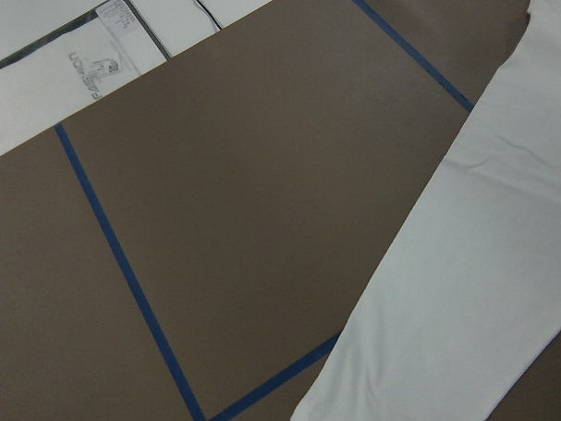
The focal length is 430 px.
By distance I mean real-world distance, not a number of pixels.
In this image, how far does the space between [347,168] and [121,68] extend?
0.438 metres

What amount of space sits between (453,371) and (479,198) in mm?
169

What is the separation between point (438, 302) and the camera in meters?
0.395

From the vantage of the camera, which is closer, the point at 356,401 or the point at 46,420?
the point at 356,401

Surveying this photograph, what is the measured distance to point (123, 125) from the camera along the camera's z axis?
1.701 feet

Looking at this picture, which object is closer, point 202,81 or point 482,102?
point 482,102

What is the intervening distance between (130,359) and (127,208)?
0.525 feet

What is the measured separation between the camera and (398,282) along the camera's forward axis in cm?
40.7

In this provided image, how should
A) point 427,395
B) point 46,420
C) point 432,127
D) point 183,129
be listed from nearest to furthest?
point 427,395, point 46,420, point 432,127, point 183,129

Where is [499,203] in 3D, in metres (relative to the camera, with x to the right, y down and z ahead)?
(0.217, -0.007, 0.425)

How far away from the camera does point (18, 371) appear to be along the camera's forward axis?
1.370 ft

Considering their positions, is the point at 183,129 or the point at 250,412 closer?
the point at 250,412

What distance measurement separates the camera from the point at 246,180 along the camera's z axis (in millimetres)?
469

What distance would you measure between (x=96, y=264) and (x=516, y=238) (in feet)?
1.384

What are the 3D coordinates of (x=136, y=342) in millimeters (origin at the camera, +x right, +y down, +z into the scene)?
(-140, 128, 415)

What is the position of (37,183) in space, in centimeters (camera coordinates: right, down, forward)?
(-28.3, -3.1, 50.0)

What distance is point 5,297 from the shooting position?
450 millimetres

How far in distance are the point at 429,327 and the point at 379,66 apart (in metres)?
0.299

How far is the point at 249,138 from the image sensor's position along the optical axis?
0.489m

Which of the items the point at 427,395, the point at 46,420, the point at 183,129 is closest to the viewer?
the point at 427,395

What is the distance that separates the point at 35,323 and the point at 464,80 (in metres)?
0.527

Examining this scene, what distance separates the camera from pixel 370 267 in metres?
0.416

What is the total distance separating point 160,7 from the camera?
73.4 cm
